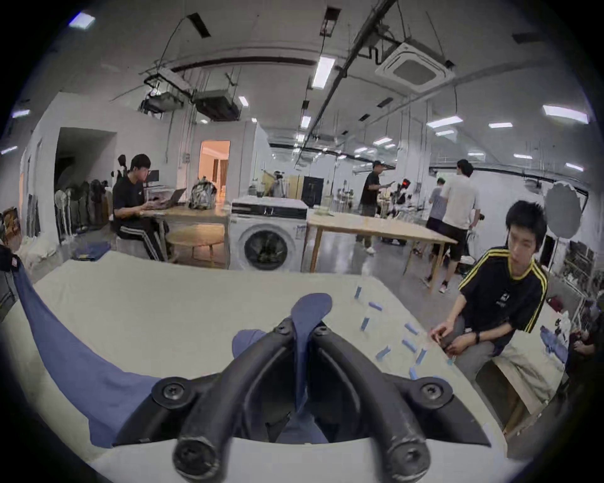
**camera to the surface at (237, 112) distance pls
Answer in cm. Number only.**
480.0

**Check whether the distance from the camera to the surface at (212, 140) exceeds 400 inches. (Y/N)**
N

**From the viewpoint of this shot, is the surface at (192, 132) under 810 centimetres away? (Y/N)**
Y

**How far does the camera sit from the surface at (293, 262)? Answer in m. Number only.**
1.457

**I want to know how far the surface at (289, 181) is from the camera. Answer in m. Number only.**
7.514

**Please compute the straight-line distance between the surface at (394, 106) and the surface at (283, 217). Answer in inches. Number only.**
306.7

